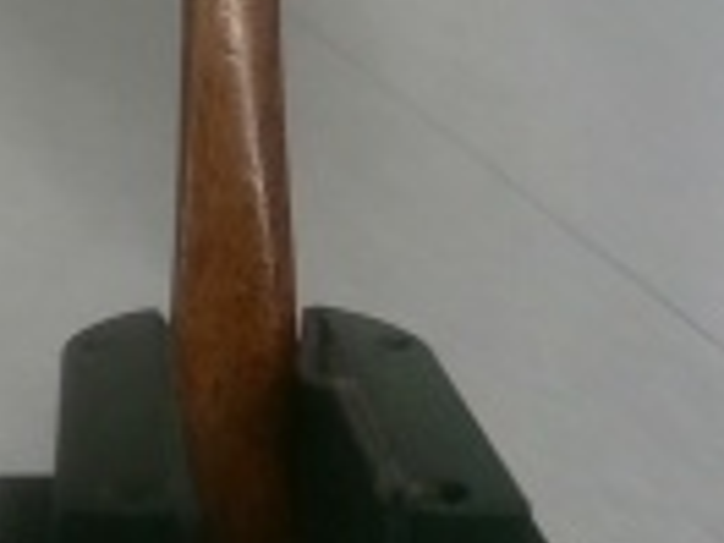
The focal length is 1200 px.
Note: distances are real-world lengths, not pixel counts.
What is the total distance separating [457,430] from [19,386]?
0.356ft

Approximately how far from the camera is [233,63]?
0.09 metres

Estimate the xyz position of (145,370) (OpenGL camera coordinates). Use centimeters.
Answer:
(-1.6, -0.7, -8.8)

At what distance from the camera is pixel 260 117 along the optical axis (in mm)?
94

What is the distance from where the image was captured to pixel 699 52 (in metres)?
0.20

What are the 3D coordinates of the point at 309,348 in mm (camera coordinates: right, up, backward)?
(-4, -6, -94)

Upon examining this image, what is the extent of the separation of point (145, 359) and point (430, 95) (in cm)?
11.0

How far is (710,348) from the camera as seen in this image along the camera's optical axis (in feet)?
0.60

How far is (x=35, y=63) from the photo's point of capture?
189mm

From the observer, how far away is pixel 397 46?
193 millimetres

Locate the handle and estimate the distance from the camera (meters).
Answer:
(233,238), 0.093 meters

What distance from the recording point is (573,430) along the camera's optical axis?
178 millimetres

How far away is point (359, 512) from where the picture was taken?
7.8 centimetres
